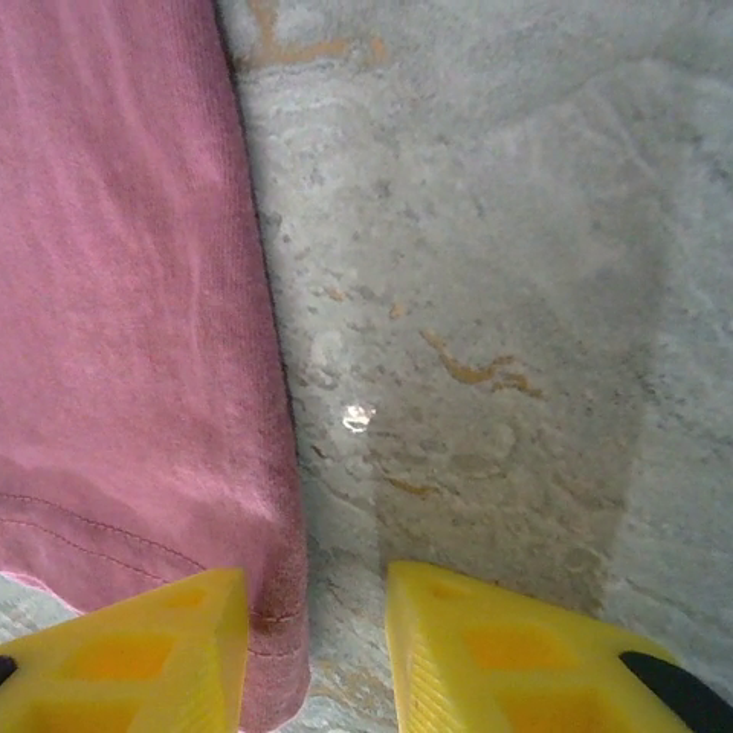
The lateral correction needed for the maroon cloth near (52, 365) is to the left.
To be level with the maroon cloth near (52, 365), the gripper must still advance 0.045 meters.
